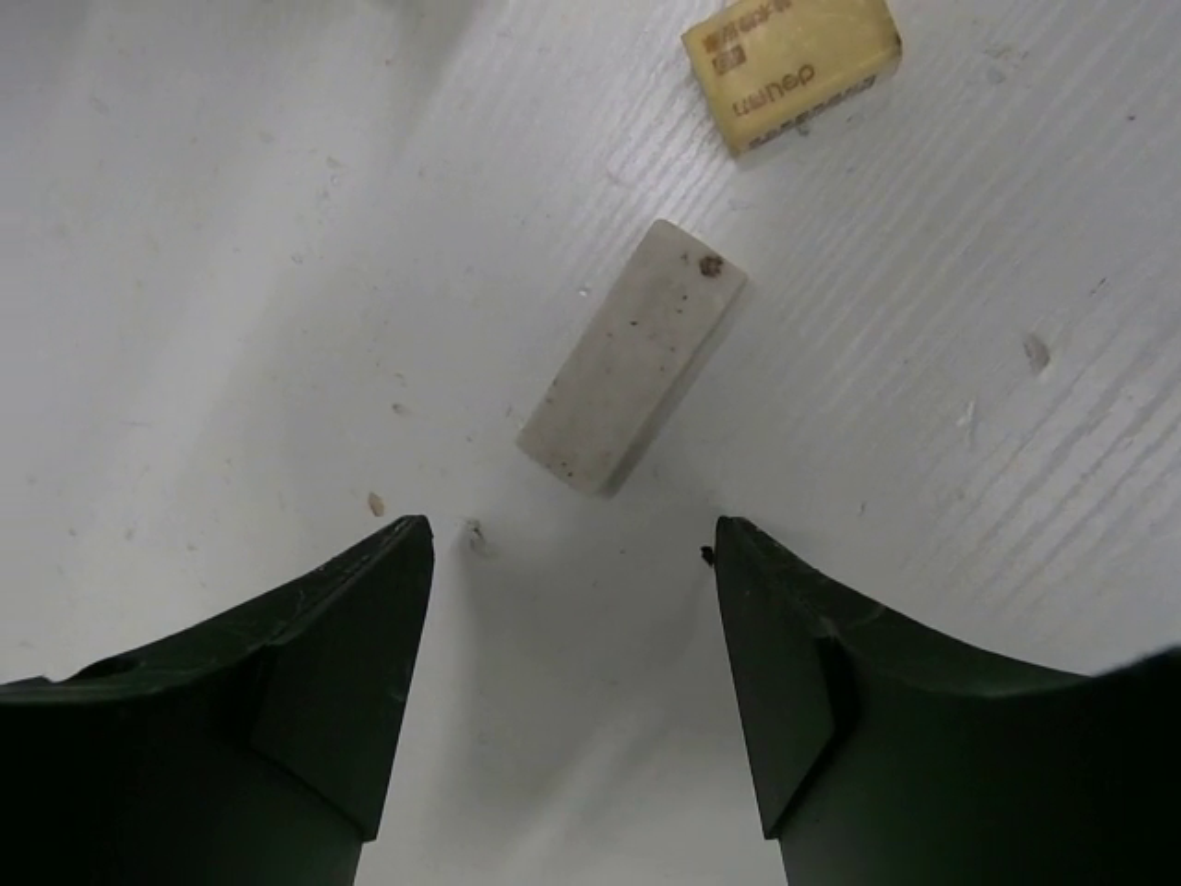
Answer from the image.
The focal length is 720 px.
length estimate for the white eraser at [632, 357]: 6 cm
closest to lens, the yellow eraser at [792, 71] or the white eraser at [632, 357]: The yellow eraser
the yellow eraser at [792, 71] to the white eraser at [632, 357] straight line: 6 cm
